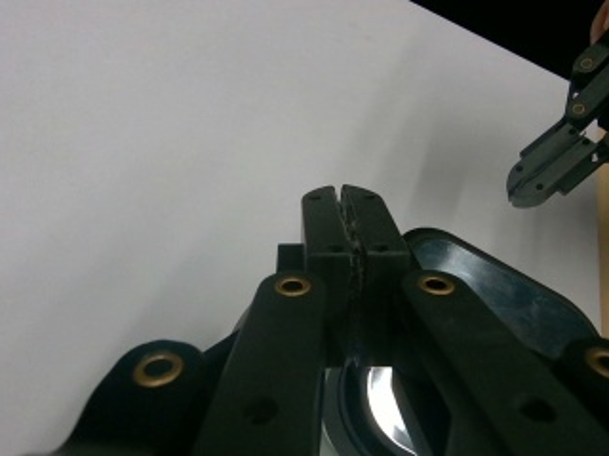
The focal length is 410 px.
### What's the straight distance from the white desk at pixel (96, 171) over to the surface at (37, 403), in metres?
Around 0.111 m, point to point.

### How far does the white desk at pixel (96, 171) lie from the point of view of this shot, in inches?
About 8.3 in from the camera.

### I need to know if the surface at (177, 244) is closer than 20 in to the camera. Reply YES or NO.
YES

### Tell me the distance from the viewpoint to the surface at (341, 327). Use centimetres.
About 8.5 cm from the camera.

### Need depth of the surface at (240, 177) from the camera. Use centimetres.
Roughly 23.5 cm.

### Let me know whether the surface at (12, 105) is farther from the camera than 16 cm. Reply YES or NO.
YES

